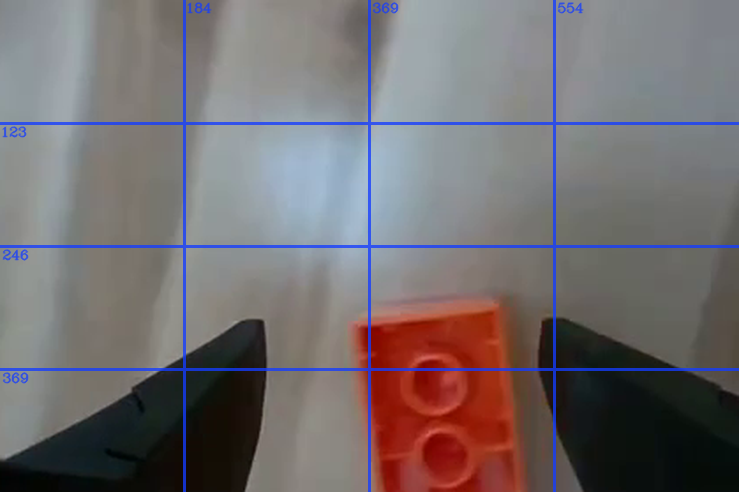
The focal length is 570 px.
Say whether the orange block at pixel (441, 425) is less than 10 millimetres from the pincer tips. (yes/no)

no

